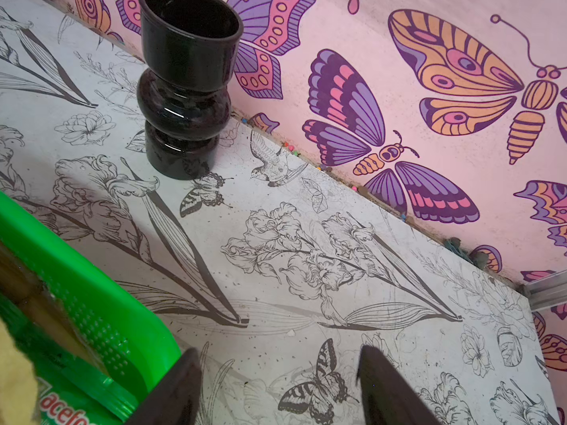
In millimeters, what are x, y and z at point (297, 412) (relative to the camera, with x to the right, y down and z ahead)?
(14, 186, 268)

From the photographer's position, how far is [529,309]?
483mm

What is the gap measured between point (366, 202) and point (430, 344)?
0.718 feet

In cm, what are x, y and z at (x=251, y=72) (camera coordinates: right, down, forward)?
(-5.3, -21.6, 44.2)

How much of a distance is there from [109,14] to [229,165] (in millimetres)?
350

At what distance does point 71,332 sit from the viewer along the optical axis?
18.5 cm

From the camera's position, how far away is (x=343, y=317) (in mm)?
340

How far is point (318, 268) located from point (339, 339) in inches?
3.33

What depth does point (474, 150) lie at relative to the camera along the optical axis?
41.1 cm

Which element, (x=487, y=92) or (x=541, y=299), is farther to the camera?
(x=541, y=299)

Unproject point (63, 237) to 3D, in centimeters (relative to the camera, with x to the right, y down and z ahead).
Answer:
(-22.4, 2.3, 27.3)

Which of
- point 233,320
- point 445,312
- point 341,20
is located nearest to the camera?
point 233,320

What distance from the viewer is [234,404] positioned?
25.3 centimetres

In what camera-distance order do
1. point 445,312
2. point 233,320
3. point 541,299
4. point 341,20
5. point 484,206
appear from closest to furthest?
point 233,320 < point 341,20 < point 445,312 < point 484,206 < point 541,299

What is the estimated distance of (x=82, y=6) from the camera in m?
0.476

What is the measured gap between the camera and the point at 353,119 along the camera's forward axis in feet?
1.426

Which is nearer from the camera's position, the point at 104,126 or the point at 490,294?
the point at 104,126

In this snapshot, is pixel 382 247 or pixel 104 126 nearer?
pixel 104 126

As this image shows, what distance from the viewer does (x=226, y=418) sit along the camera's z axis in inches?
9.66

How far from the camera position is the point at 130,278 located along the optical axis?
0.907 feet

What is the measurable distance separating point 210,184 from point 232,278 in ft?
0.425

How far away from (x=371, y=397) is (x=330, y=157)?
44.0 centimetres

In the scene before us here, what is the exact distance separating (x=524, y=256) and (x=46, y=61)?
83.7cm
